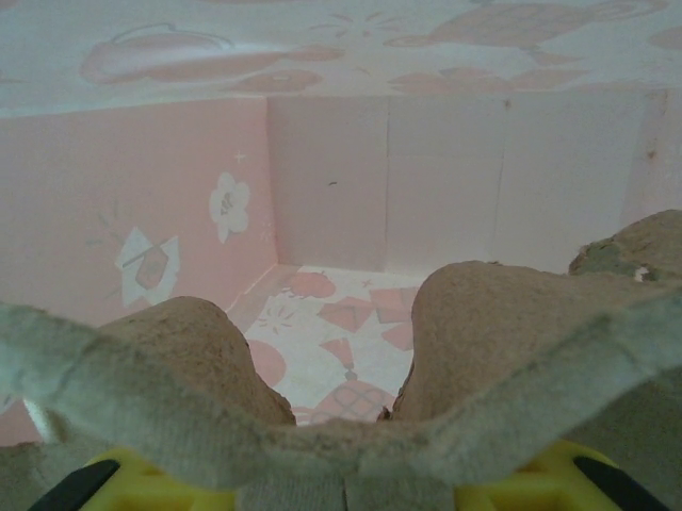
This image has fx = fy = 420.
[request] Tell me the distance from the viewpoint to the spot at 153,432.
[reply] 72 mm from the camera.
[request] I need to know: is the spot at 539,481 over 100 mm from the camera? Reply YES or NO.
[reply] NO.
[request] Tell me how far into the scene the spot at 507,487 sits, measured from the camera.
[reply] It's 68 mm away.
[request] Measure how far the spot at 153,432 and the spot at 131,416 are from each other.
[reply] Best guess: 5 mm.
